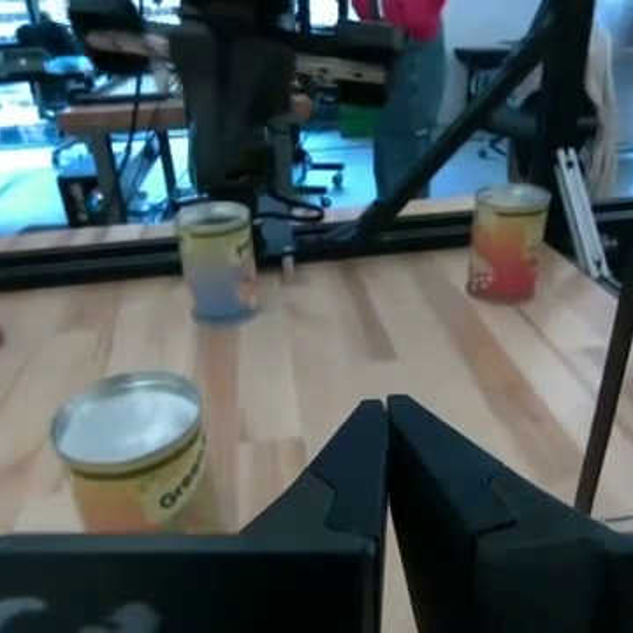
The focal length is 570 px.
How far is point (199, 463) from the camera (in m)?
0.26
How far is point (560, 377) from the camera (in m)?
0.44
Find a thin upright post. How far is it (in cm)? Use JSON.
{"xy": [614, 380], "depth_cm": 21.8}
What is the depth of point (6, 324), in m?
0.55
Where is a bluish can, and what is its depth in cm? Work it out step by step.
Position in the image: (215, 262)
Edges: (209, 203), (226, 320)
Span in pixels = sqrt((226 - 209)^2 + (320 - 203)^2) = 118 px
Physical span ≈ 10.6 cm
Depth = focal length * physical span / span in pixels = 570 * 10.6 / 118 = 51.2 cm
